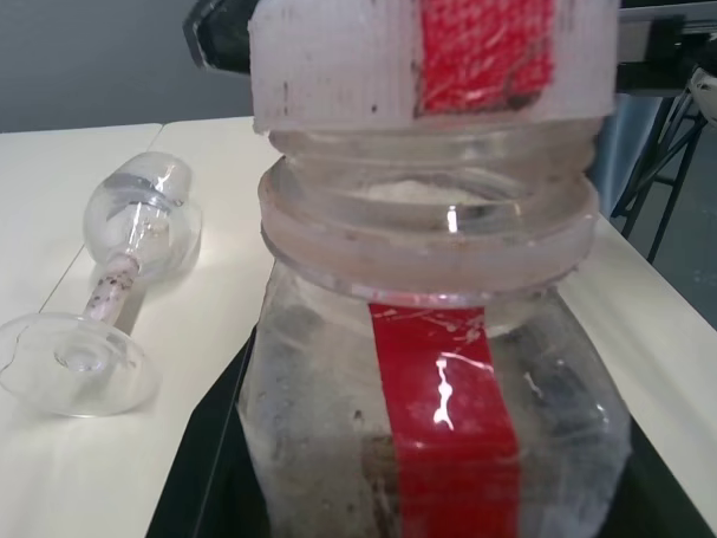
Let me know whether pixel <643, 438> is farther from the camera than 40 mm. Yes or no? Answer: Yes
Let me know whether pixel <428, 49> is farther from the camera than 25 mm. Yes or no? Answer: Yes
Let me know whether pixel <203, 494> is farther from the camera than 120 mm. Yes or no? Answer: No
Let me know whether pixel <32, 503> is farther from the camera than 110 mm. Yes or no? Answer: Yes
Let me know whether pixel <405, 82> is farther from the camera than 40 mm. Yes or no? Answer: Yes
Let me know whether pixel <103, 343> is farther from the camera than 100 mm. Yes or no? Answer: Yes
